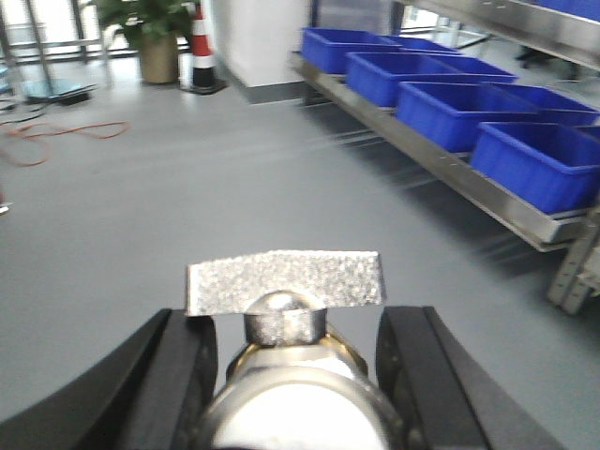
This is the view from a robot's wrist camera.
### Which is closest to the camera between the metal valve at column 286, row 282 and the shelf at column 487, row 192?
The metal valve

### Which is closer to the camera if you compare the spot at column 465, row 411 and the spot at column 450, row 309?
The spot at column 465, row 411

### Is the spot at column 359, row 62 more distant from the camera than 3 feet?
Yes

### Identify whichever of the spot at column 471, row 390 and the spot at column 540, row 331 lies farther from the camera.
The spot at column 540, row 331

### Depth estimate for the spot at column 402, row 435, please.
0.3 feet

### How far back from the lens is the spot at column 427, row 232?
6.3 feet

